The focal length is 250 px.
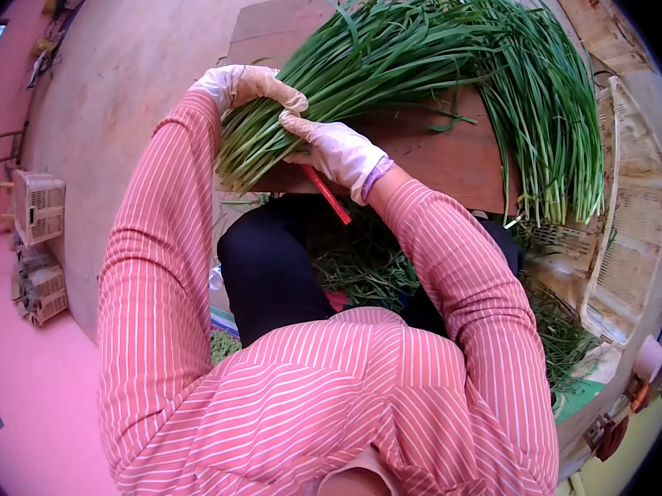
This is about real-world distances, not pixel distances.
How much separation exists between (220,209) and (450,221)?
0.752 meters

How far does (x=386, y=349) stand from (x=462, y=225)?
0.142m

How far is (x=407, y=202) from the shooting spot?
0.247m

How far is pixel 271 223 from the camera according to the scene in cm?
32.8

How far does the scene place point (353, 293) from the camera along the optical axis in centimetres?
66.4

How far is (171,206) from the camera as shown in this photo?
0.680 ft

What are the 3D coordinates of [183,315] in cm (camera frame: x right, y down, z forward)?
(-13.0, 6.0, 19.2)

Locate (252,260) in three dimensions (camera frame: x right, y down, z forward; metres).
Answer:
(-0.102, 0.017, 0.322)

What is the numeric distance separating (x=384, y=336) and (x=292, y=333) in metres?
0.088

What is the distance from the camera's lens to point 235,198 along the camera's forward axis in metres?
0.787

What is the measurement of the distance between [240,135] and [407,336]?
0.311 metres

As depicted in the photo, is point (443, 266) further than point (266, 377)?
Yes

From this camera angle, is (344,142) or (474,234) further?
(344,142)

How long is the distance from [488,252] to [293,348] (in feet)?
0.678

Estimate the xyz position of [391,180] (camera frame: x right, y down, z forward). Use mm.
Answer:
(64, -70, 253)

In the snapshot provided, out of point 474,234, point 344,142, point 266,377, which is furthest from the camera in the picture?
point 344,142

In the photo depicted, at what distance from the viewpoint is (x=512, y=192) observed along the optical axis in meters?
0.334

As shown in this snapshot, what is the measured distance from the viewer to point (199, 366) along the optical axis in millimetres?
183

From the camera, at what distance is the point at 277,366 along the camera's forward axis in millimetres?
188

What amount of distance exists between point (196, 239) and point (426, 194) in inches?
9.43

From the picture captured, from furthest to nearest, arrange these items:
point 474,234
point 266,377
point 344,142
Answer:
point 344,142 > point 474,234 > point 266,377

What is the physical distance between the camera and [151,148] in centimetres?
19.0
